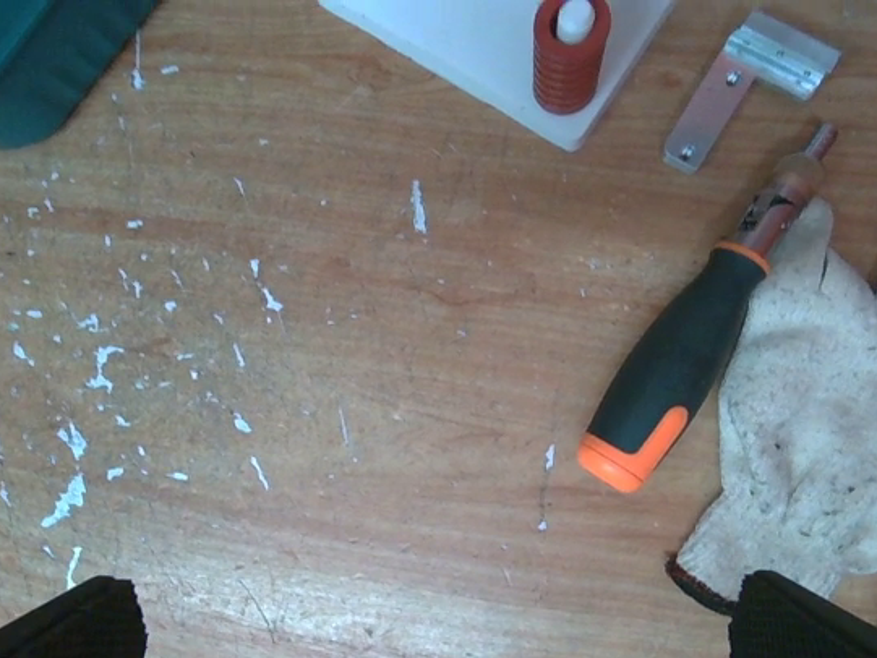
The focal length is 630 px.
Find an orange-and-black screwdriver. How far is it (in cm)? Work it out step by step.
Pixel: (660, 384)
Endpoints: (600, 476), (833, 127)
Span in pixels = √((833 − 600)² + (476 − 127)²) = 420 px
Actual span ≈ 18.8 cm
Depth = focal length × actual span ÷ span in pixels = 630 × 18.8 ÷ 420 = 28.2 cm
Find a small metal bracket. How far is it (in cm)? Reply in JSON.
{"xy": [765, 49], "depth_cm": 28.2}
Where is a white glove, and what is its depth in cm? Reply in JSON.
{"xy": [837, 389], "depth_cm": 28.0}
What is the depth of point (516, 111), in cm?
30.1
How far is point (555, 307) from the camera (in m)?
0.308
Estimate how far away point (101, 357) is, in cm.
34.1
